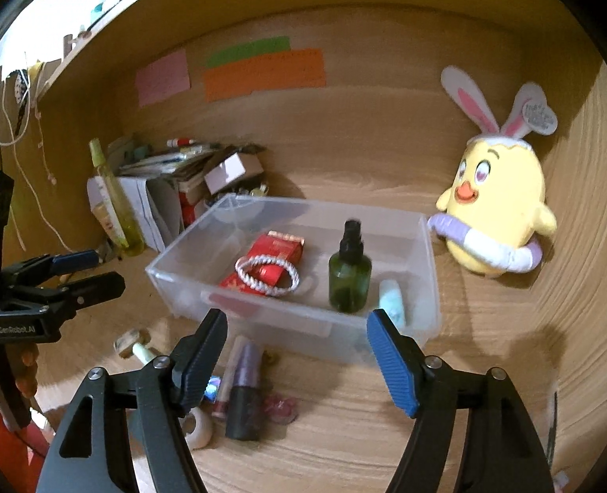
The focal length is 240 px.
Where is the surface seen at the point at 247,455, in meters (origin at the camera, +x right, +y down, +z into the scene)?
(-0.041, 0.161, 0.133)

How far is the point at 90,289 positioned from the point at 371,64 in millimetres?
399

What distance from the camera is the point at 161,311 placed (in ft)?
0.85

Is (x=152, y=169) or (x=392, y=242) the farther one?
(x=152, y=169)

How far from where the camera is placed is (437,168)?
326mm

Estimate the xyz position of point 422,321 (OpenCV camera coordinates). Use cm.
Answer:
(9.5, 5.9, 17.0)

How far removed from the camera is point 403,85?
269 millimetres

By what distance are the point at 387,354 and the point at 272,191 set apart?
0.38m

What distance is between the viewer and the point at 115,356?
200 millimetres

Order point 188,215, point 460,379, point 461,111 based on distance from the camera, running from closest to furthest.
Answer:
point 460,379
point 461,111
point 188,215

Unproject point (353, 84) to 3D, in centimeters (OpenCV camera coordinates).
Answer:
(7.4, -23.4, 28.9)

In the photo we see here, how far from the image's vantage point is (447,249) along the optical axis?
0.31 metres

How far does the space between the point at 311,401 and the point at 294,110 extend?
378 mm

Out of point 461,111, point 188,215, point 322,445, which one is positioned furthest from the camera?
point 188,215

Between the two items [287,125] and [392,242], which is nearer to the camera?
[392,242]

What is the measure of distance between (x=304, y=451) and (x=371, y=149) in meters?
0.38

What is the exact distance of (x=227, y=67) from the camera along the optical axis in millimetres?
307

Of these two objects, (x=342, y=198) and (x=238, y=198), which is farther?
(x=342, y=198)

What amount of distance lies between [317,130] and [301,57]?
121 millimetres

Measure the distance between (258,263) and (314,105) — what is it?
248 mm

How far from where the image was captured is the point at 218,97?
34.3cm

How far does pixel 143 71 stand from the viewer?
1.048 feet

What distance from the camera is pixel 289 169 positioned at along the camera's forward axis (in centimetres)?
39.8
